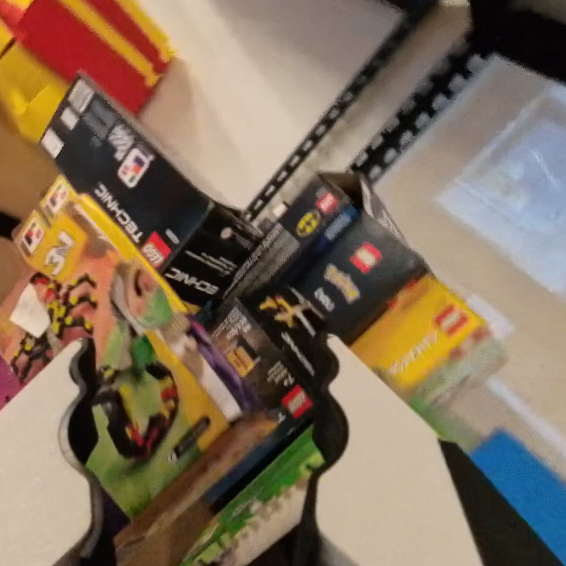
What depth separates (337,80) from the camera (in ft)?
2.857

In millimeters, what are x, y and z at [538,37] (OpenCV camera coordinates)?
(311, -295, 718)

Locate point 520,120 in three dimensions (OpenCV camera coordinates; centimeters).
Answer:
(29.5, -19.5, 70.4)

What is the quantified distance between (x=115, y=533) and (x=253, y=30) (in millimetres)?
1037

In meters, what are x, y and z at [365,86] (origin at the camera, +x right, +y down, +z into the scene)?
(0.115, -0.293, 0.823)

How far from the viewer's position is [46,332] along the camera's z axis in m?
0.200

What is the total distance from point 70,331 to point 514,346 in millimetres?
576

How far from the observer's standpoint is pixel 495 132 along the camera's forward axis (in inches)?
28.15

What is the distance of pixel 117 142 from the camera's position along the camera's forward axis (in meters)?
0.452

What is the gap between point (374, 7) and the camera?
87.8 centimetres

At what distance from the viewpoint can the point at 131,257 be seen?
0.626 ft

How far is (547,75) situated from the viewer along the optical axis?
0.700m

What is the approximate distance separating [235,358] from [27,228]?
0.284 m

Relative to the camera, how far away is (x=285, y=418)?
0.344 metres

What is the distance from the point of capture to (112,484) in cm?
16.2
